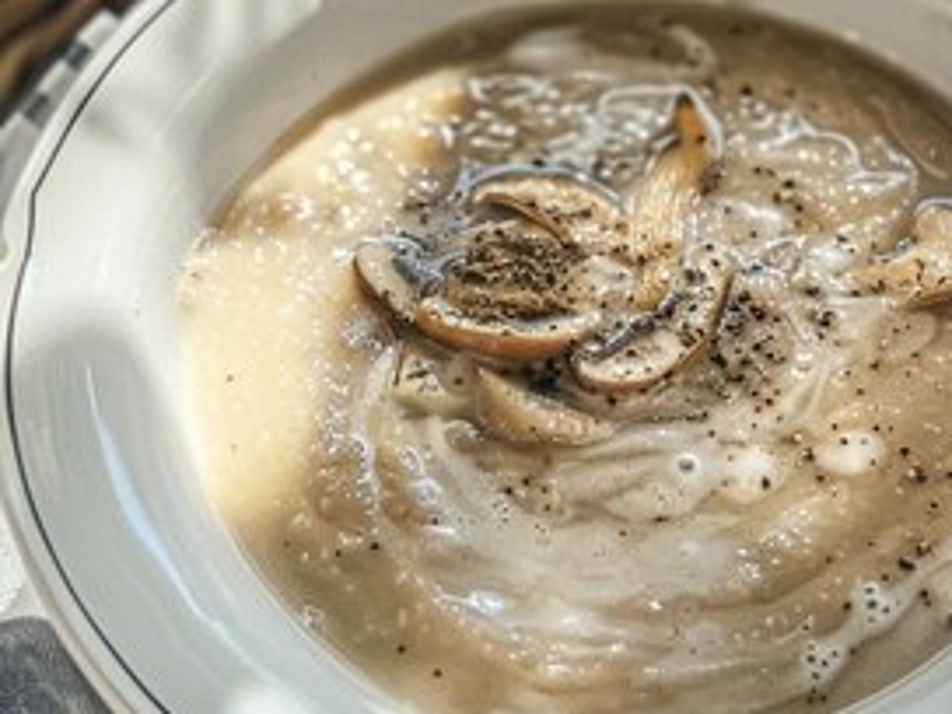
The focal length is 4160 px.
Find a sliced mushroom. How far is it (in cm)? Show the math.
Pixel: (670, 201)
Edges: (638, 309), (698, 103)
Span in the image = sqrt((698 - 638)**2 + (309 - 103)**2) = 215 px
True span ~ 4.0 cm
Distance from the camera = focal length * true span / span in the image = 4160 * 4.0 / 215 = 77.4 cm
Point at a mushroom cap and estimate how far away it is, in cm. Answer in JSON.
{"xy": [932, 260], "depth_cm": 76.1}
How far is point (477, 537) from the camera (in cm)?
72.4
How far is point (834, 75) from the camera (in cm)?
80.3
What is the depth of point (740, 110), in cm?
79.6
